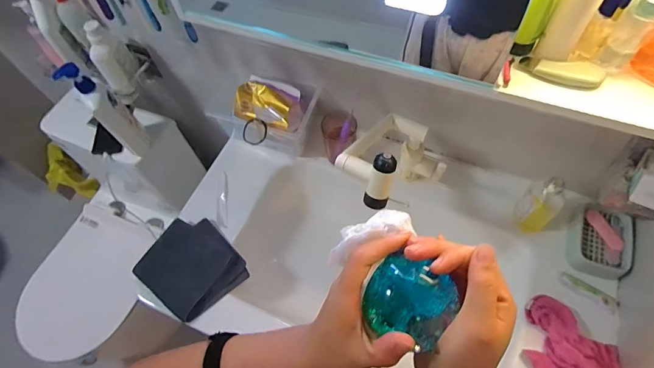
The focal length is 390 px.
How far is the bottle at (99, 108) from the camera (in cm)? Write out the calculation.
Edge pixels: (61, 65), (147, 149)
True size ≈ 27.5 cm
Size in the image = √((147 - 61)² + (149 - 65)²) = 120 px
Depth = focal length × true size / size in the image = 390 × 27.5 / 120 = 89.4 cm
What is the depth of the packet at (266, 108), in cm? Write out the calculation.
Edge pixels: (235, 95), (289, 110)
True size ≈ 11.1 cm
Size in the image = √((289 - 235)² + (110 - 95)²) = 56 px
Depth = focal length × true size / size in the image = 390 × 11.1 / 56 = 77.3 cm
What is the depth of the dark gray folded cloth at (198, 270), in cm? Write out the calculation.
Edge pixels: (160, 235), (222, 298)
True size ≈ 16.4 cm
Size in the image = √((222 - 160)² + (298 - 235)²) = 88 px
Depth = focal length × true size / size in the image = 390 × 16.4 / 88 = 72.7 cm
